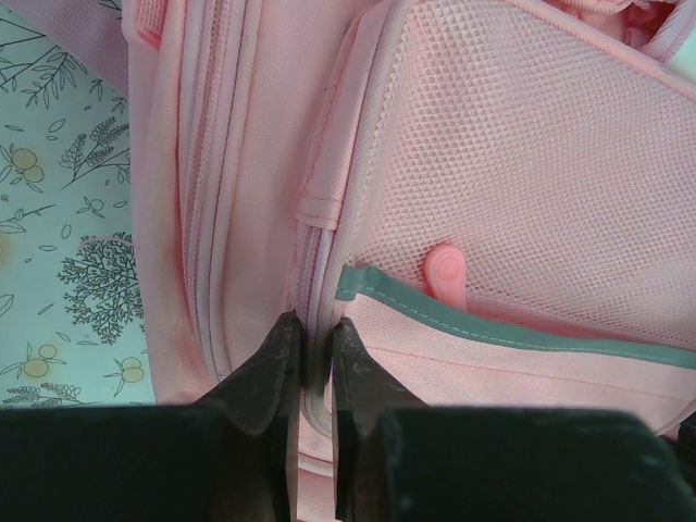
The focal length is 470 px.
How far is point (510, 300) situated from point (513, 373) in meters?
0.032

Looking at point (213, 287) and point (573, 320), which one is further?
point (573, 320)

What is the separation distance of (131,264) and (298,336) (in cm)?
15.2

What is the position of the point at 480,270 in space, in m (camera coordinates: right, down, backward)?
(0.046, 0.003, -0.165)

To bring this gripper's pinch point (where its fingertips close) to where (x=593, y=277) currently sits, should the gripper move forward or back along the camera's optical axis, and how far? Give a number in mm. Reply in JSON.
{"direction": "forward", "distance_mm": 32}

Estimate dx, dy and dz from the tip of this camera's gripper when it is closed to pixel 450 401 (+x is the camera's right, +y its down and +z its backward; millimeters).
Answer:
(49, 33, -31)

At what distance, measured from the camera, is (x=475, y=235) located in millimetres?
159

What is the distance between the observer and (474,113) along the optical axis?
0.141 m

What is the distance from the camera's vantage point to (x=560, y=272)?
175 mm

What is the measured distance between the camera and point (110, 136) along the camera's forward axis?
218 mm

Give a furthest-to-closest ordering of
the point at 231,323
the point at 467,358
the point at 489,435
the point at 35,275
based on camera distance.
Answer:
1. the point at 35,275
2. the point at 467,358
3. the point at 231,323
4. the point at 489,435

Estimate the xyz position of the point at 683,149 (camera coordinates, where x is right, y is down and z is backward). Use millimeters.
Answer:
(121, -40, -173)

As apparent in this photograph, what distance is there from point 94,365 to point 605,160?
254 mm

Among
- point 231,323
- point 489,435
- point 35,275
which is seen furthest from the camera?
point 35,275

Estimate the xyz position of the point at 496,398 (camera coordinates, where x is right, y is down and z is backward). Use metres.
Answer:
(0.058, 0.054, -0.186)

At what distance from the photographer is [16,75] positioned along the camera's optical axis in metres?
0.201

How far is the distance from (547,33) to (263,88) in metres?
0.086

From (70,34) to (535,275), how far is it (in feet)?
0.721

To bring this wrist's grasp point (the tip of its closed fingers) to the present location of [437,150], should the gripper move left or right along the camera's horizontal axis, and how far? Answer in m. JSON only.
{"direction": "right", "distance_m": 0.036}

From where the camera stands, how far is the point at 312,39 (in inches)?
5.20

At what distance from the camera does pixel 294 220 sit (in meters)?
0.139

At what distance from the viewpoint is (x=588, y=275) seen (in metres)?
0.179

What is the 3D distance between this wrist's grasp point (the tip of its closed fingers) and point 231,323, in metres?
0.028

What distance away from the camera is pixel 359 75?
12.6 cm

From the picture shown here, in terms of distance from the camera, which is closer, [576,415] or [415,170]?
[576,415]

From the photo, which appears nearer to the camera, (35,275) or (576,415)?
(576,415)

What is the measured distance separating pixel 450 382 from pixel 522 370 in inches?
1.21
